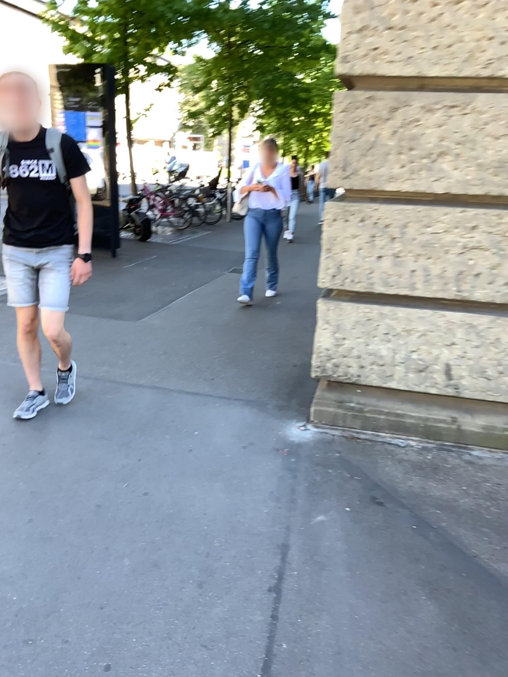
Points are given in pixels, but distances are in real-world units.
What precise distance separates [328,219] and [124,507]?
1.67 metres

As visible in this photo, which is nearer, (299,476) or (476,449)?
(299,476)

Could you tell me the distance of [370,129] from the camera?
2.70 metres

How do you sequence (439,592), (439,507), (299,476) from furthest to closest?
1. (299,476)
2. (439,507)
3. (439,592)

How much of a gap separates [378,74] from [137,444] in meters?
2.12

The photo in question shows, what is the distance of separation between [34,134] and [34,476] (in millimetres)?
1593

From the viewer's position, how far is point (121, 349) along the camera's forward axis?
4.25m

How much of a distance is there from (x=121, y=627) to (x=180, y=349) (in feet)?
8.87

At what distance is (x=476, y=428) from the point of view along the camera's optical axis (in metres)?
3.00

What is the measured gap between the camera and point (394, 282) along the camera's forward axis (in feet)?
9.45

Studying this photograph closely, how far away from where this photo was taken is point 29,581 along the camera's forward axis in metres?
1.91

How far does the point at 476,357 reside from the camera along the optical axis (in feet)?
9.42

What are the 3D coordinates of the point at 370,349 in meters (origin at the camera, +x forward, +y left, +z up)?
(3.00, -0.61, -0.07)

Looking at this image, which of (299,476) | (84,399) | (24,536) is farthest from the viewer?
(84,399)

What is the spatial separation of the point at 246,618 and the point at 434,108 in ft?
7.48

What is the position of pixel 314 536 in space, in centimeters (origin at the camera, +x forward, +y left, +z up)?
(225, -24, -79)

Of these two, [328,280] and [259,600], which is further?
[328,280]

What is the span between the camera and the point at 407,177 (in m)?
2.71

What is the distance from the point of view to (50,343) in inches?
122

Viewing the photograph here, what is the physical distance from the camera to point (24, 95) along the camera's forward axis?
2.62 m

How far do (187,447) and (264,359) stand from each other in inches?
56.4

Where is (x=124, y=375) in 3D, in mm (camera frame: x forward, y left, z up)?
(3740, 862, -257)

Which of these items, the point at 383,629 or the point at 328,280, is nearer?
the point at 383,629
